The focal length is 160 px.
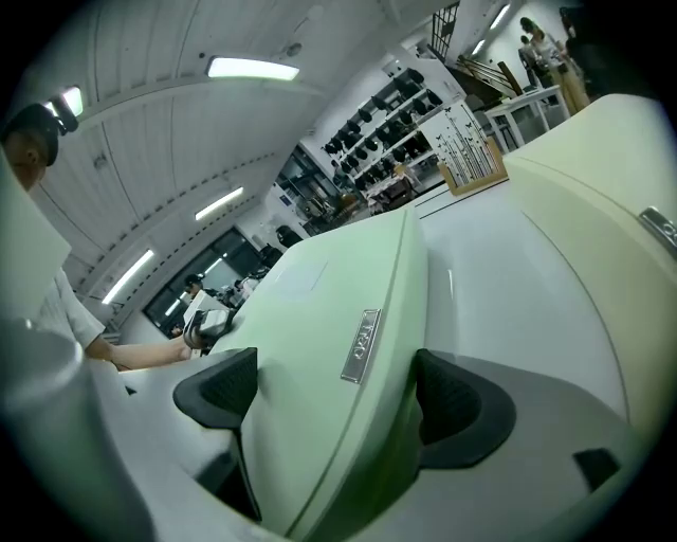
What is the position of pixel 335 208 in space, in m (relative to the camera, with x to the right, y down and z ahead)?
(-0.005, -1.822, 4.400)

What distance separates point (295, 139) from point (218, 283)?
4170 mm

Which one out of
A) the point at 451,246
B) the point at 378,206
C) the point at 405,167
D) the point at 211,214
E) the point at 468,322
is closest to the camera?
the point at 468,322

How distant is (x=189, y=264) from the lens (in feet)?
11.278

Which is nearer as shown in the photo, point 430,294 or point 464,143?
point 430,294

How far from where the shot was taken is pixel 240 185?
10.800 ft

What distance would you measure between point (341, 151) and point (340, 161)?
17.7 centimetres

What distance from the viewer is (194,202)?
2338 millimetres

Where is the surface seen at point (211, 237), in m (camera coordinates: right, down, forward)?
(-3.387, -0.926, 3.662)

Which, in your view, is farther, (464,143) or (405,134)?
(405,134)

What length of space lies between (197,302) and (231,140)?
312.1cm

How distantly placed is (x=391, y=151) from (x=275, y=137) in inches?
96.80

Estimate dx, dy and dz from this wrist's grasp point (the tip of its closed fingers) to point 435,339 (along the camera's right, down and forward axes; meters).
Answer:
(0.084, -0.001, 0.001)

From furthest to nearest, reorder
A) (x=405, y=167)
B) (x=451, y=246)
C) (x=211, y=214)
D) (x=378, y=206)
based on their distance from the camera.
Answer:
(x=211, y=214) > (x=378, y=206) > (x=405, y=167) > (x=451, y=246)

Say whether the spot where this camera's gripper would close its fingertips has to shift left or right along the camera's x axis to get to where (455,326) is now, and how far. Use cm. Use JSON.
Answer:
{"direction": "right", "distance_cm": 9.8}

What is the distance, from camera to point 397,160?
85.48 inches

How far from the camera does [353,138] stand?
2247 mm

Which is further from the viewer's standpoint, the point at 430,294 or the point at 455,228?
the point at 455,228

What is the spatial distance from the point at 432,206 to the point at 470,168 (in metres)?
0.095

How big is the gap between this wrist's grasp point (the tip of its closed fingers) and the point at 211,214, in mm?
4661

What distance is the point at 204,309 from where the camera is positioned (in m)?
0.216

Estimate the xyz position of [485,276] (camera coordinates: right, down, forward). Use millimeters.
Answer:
(127, 4, 108)

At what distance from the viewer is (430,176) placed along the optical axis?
2.403 metres

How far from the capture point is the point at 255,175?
3.417 meters

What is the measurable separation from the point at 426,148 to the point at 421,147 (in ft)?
0.278

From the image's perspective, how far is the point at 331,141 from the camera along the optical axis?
2.350 metres
